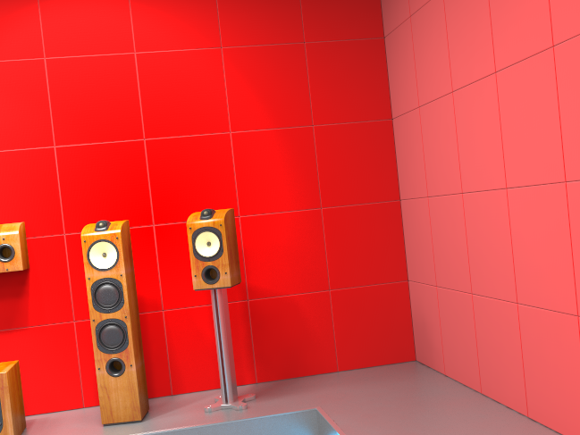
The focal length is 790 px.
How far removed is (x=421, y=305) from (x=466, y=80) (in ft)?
4.95

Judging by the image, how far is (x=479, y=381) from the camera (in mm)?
3903

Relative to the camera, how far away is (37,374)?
177 inches

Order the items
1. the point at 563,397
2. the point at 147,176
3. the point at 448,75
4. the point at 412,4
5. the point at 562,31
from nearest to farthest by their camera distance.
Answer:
the point at 562,31
the point at 563,397
the point at 448,75
the point at 412,4
the point at 147,176

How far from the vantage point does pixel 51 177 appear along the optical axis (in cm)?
453

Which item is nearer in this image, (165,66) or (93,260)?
(93,260)

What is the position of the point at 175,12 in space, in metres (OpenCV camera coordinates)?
(-0.66, -1.19, 4.65)

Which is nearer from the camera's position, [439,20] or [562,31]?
[562,31]

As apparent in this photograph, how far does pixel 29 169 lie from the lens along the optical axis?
451 centimetres

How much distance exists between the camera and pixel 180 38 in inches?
183

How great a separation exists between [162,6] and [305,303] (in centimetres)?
193

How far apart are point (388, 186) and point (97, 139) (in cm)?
174

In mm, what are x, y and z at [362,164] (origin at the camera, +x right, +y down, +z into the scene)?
(442, -321, 4832)

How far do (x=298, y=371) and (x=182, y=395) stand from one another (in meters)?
0.70

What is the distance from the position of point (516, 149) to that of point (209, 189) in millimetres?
1998

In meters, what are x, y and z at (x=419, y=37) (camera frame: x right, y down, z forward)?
(0.70, -0.97, 4.26)

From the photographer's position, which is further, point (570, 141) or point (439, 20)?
point (439, 20)

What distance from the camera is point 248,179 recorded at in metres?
4.72

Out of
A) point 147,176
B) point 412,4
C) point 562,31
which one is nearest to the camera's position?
point 562,31

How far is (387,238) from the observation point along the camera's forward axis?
4.85 metres

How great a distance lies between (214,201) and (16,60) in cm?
135

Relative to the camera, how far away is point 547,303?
123 inches

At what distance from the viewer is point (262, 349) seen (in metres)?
4.71
